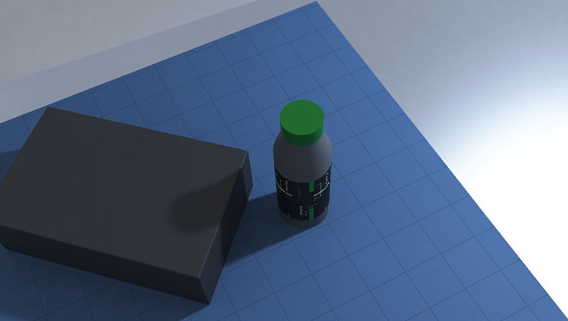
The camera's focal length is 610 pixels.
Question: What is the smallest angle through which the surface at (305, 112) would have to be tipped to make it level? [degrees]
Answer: 0

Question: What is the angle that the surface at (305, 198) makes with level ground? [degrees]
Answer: 90

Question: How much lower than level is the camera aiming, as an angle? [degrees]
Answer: 57

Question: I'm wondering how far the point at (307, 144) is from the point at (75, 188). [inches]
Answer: 7.4

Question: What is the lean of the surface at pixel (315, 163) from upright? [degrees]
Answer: 19

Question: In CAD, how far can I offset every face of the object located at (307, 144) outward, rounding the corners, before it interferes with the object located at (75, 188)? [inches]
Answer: 1.0

